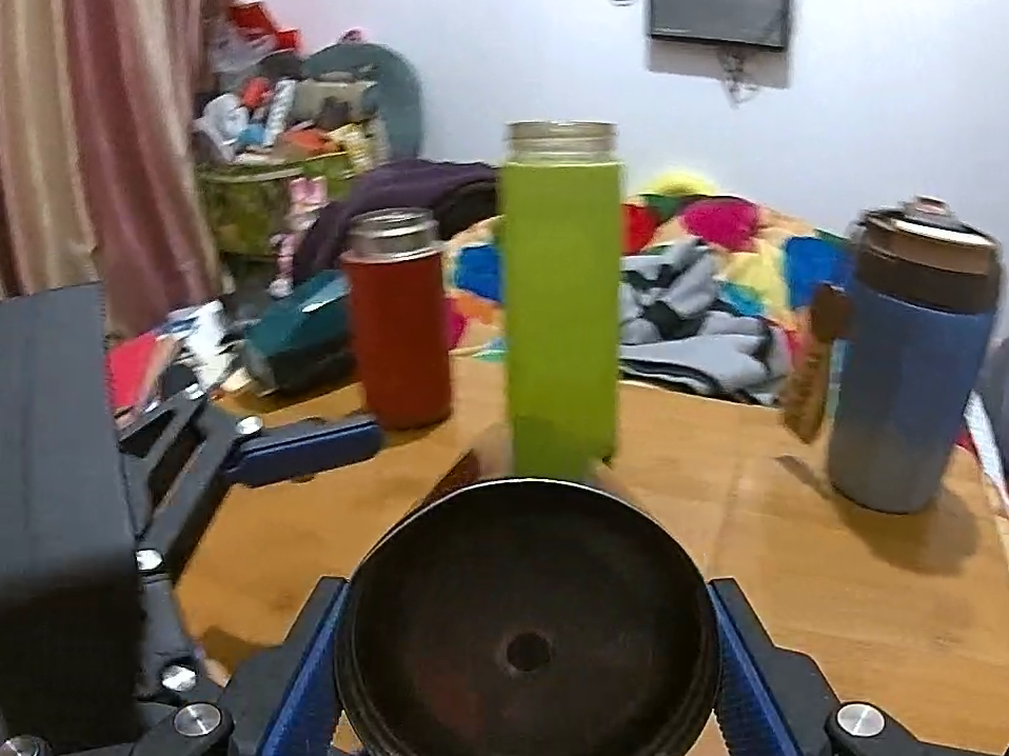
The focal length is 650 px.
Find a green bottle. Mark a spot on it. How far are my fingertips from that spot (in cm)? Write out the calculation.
Where the fingertips would meet: pixel (525, 609), depth ≈ 12.9 cm
Green bottle: pixel (562, 301), depth ≈ 31.6 cm
Ahead = object depth − fingertip depth = 31.6 − 12.9 = 18.7 cm
Right of the fingertips ≈ 2.0 cm
Down from the fingertips ≈ -10.0 cm
Total distance = √(ahead² + right² + down²) = √(18.7² + 2.0² + (-10.0)²) = 21.3 cm
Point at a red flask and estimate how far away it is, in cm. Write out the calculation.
Position in the image: (396, 317)
Edge pixels: (387, 208), (409, 430)
Size in the image = √((409 − 387)² + (430 − 208)²) = 223 px
Real size ≈ 13.4 cm
Depth = focal length × real size / size in the image = 650 × 13.4 / 223 = 39.1 cm
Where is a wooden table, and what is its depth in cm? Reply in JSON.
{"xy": [831, 575], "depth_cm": 27.4}
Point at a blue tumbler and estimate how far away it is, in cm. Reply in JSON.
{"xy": [915, 354], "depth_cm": 26.3}
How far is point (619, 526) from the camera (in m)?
0.112
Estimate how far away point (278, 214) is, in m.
1.844
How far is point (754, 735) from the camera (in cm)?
8.0
